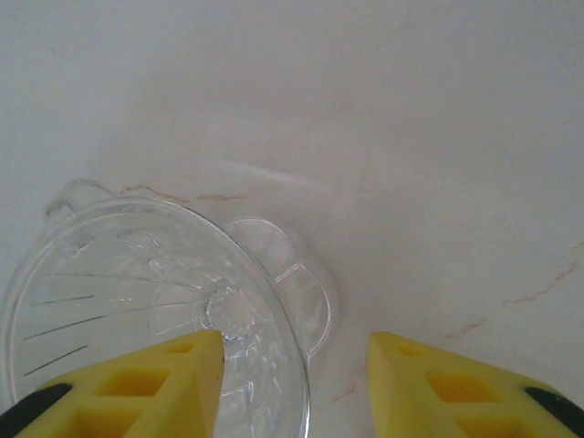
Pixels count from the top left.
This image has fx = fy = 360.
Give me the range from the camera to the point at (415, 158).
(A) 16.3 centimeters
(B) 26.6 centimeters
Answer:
A
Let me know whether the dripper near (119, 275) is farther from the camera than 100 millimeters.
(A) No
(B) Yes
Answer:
B
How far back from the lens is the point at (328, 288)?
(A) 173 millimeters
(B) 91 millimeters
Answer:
A
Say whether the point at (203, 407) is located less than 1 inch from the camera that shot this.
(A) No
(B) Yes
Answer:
A
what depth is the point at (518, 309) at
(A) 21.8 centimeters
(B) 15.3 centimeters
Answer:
B
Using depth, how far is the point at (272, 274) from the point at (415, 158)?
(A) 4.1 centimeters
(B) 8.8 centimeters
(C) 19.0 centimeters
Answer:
B
